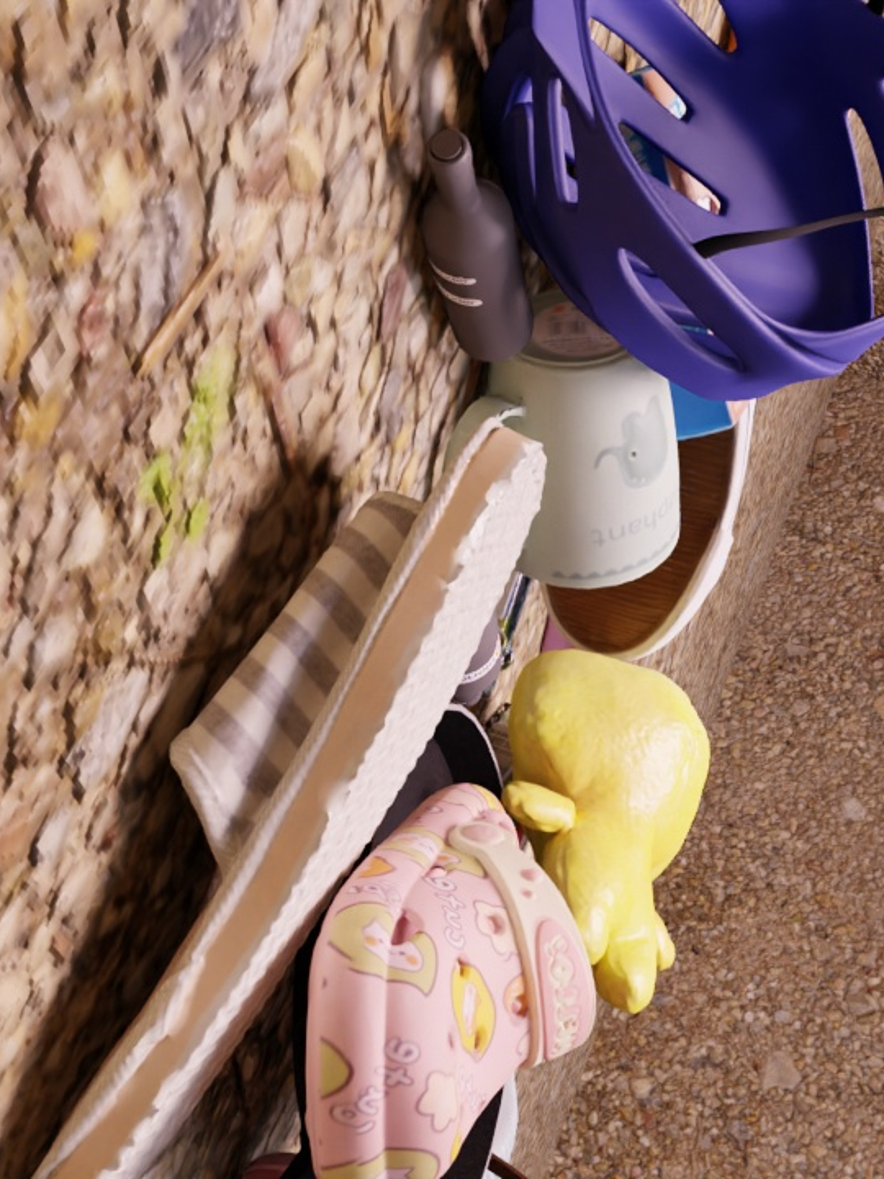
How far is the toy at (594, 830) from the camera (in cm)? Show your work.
Endpoints: (665, 675), (605, 1000)
True span: about 16.0 cm
Span in the image = sqrt((665 - 605)^2 + (1000 - 675)^2) = 330 px
Focal length: about 1500 px
Depth = focal length * true span / span in the image = 1500 * 16.0 / 330 = 72.7 cm
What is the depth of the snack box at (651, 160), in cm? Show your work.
Endpoints: (655, 72), (717, 433)
True span: about 16.0 cm
Span in the image = sqrt((717 - 655)^2 + (433 - 72)^2) = 366 px
Depth = focal length * true span / span in the image = 1500 * 16.0 / 366 = 65.6 cm
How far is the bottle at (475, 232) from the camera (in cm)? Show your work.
Endpoints: (447, 128), (494, 363)
True span: about 7.8 cm
Span in the image = sqrt((494 - 447)^2 + (363 - 128)^2) = 240 px
Depth = focal length * true span / span in the image = 1500 * 7.8 / 240 = 48.8 cm
